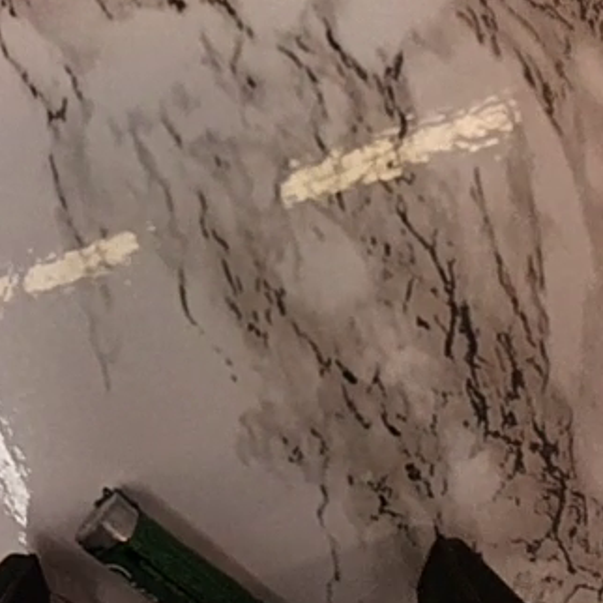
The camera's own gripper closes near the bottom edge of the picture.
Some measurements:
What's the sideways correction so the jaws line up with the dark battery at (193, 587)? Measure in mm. 6 left
